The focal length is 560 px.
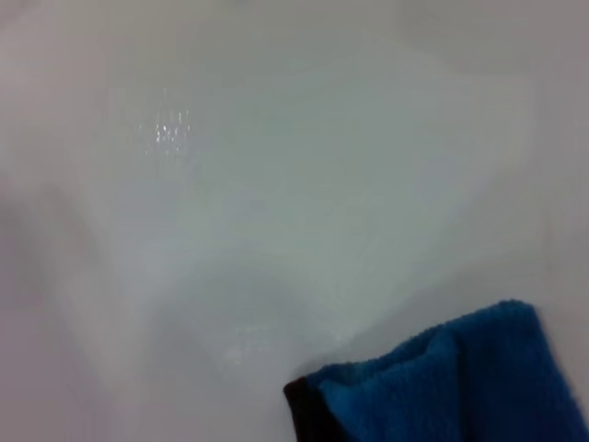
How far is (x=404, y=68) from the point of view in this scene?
24.2 centimetres

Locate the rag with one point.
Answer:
(461, 387)

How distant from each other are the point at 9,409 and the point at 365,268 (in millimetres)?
177

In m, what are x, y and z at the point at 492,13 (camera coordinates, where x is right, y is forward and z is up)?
(0.082, 0.239, 0.089)

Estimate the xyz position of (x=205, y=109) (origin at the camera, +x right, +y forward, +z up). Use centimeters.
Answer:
(-4.5, 26.6, 5.4)

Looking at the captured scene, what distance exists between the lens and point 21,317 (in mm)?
267

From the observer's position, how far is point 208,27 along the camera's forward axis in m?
0.277

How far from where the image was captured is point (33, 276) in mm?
270

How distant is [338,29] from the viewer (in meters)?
0.253

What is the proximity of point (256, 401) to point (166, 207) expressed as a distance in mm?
96

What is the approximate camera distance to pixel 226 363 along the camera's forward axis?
0.237 meters

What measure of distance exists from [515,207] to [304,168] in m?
0.088

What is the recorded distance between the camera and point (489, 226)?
8.67 inches

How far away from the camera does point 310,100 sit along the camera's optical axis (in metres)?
0.249

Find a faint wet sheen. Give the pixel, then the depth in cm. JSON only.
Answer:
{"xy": [167, 133], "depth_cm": 26.6}

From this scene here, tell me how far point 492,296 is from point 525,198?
1.60 inches
